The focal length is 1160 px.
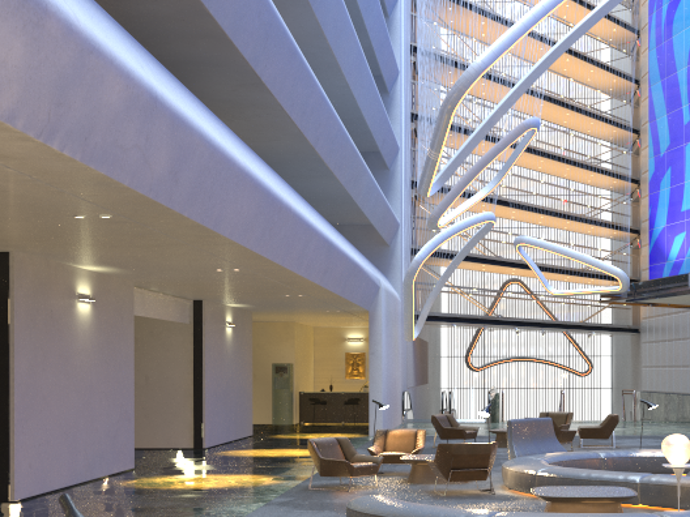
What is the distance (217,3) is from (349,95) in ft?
58.3

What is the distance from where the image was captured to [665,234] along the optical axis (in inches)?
1554

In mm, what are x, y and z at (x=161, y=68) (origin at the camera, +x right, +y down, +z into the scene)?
(-1839, -1906, 12240)

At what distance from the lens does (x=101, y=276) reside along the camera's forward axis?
20.0 m

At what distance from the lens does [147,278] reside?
21.2 m

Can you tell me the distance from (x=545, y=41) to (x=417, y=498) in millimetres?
40290

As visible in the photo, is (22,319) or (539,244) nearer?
(22,319)

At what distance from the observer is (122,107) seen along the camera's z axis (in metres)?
9.90

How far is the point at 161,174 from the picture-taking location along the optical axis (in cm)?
1147

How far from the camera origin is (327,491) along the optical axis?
17.0 metres

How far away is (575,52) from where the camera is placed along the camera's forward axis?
55.2 metres

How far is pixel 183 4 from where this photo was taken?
1628 centimetres

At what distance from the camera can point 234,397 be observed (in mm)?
29966

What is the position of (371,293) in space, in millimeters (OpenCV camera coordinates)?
(721, 928, 30978)

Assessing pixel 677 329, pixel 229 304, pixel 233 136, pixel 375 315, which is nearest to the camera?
pixel 233 136

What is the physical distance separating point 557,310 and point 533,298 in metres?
2.12

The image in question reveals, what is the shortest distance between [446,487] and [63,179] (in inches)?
354

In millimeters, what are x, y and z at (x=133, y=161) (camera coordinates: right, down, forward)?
(-1857, -847, 10658)

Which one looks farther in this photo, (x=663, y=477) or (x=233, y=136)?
(x=233, y=136)

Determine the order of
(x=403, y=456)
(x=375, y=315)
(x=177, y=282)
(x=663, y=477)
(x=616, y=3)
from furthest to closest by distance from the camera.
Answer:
(x=375, y=315) → (x=616, y=3) → (x=177, y=282) → (x=403, y=456) → (x=663, y=477)

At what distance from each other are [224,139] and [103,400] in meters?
7.69

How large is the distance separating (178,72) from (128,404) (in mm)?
5960

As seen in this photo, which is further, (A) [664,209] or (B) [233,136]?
(A) [664,209]
